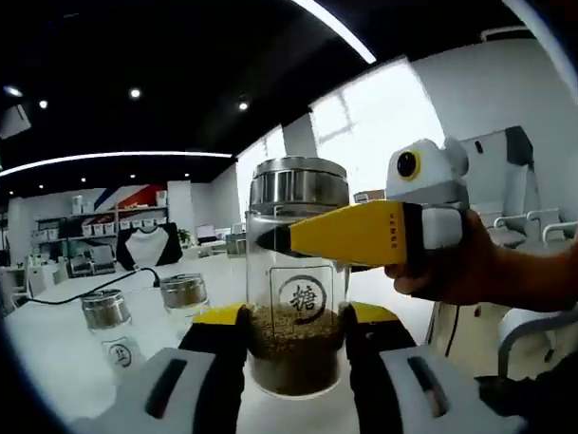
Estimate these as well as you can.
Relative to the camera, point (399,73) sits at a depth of 68.4 inches.
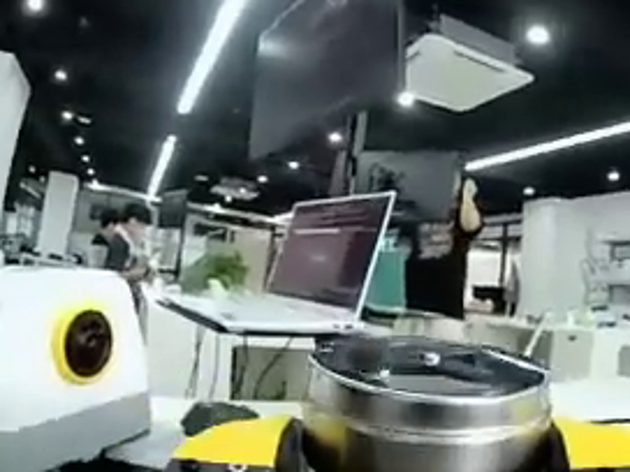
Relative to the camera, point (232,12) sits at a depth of 114.9 inches.
